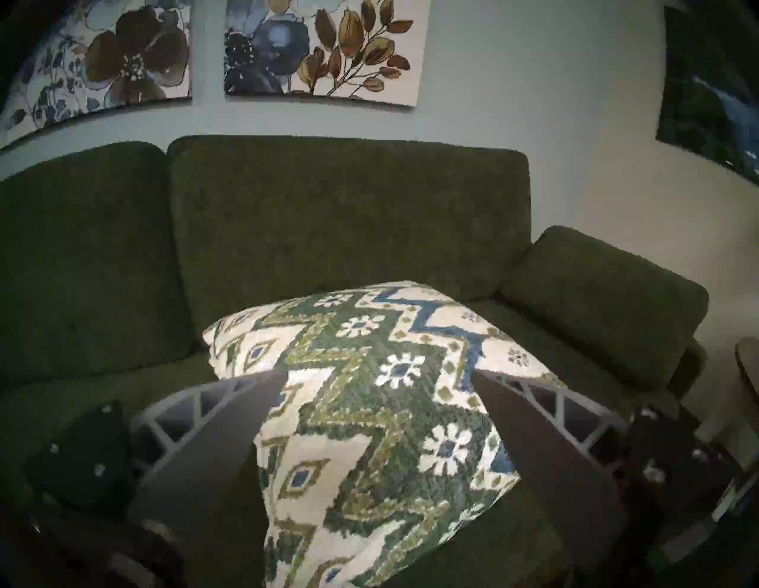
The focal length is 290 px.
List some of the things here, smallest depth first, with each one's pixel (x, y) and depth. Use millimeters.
- dark green sofa: [117, 258]; 468 mm
- floral canvas painting: [372, 50]; 787 mm

